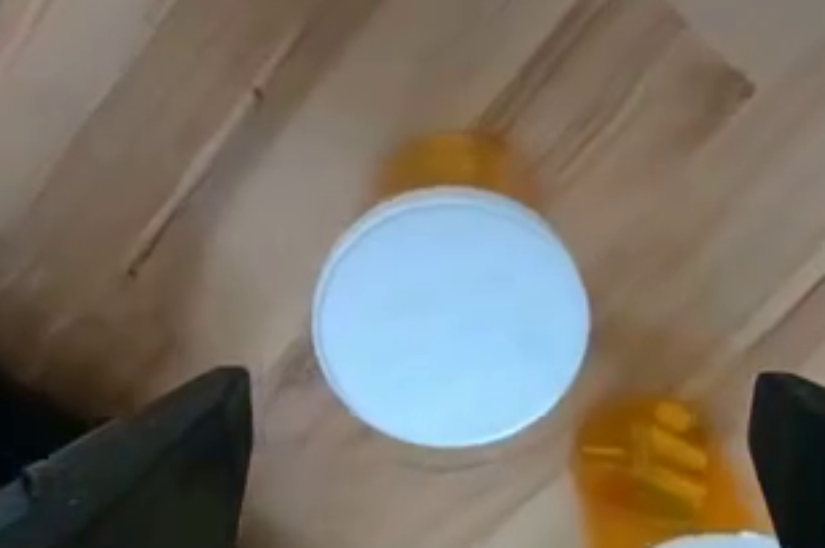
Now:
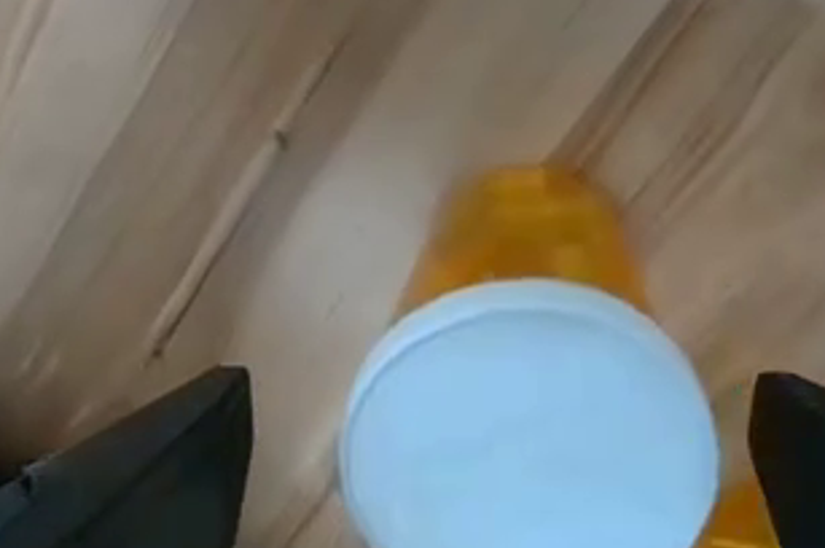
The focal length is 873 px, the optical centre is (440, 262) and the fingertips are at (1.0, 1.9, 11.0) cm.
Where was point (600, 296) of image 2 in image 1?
[517, 206]
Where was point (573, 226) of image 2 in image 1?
[488, 178]
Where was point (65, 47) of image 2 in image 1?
out of view
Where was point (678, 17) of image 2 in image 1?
[579, 20]
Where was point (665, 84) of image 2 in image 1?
[566, 72]
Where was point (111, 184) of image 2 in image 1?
[109, 121]
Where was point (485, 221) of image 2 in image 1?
[418, 169]
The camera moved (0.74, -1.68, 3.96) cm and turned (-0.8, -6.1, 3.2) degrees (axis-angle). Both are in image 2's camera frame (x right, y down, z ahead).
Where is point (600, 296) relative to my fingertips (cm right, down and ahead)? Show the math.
Match in image 1: (517, 206)
Lens distortion: small
Without the rotation = (517, 206) rotated by (0.8, 6.1, -3.2) degrees = (608, 186)
Shift in y = 186 - 296 = -110 px
Pixels from centre = 186 - 262 = -76 px
Depth = (focal length · move down - pixels from centre · move ahead) / shift = (873 · (-1.68) - (-76) · 3.96) / (-110) = (-1466.64 - (-300.96)) / (-110) = -1165.68 / (-110) = 10.6 cm
Right of the camera = (x - centre x) · depth / focal length = (600 - 440) · 10.6 / 873 = 1.9 cm
Down from the camera = (y - centre y) · depth / focal length = (296 - 262) · 10.6 / 873 = 0.4 cm
From the fingertips = (right, down, depth) - fingertips = (1.9, 0.4, 10.6) - (1.0, 1.9, 11.0) = (0.9, -1.5, -0.4) cm
Between the fingers? maybe
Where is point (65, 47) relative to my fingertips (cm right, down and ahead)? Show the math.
Match in image 1: out of view, so can't triangulate
Estimated depth ≈ 16.4 cm
Right of the camera = (x - centre x) · depth / focal length = (65 - 440) · 16.4 / 873 = -7.0 cm
Down from the camera = (y - centre y) · depth / focal length = (47 - 262) · 16.4 / 873 = -4.0 cm
From the fingertips = (right, down, depth) - fingertips = (-7.0, -4.0, 16.4) - (1.0, 1.9, 11.0) = (-8.0, -5.9, 5.4) cm
Between the fingers? no
